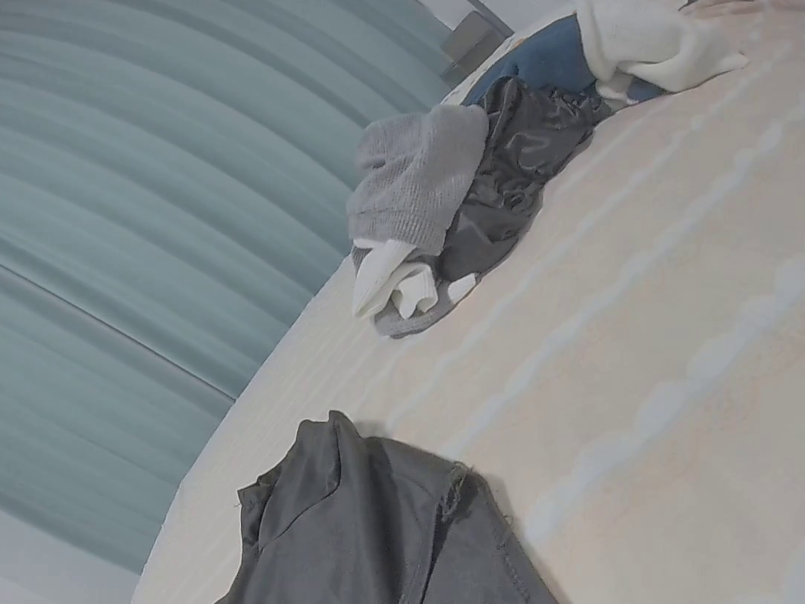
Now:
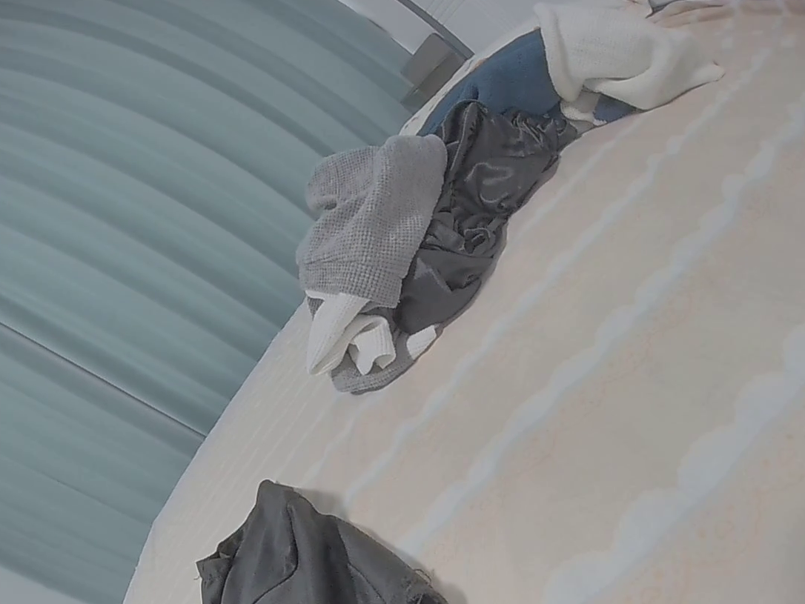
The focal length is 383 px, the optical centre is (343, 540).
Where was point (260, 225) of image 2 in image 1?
[297, 193]
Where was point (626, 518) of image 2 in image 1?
[644, 403]
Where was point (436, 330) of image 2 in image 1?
[476, 278]
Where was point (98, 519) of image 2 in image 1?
[125, 480]
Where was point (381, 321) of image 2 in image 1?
[425, 268]
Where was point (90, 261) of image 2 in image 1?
[126, 224]
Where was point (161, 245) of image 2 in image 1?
[198, 210]
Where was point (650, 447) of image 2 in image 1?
[663, 351]
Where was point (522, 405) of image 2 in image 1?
[555, 329]
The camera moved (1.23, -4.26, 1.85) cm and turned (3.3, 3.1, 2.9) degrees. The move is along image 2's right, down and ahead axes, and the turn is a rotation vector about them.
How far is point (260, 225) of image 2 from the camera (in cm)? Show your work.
Same point in image 1: (297, 193)
Lens distortion: too large to triangulate
Depth by eye ≈ 113.8 cm
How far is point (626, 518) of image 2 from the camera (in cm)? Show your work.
Same point in image 1: (644, 403)
Lens distortion: too large to triangulate
Depth by eye ≈ 10.7 cm
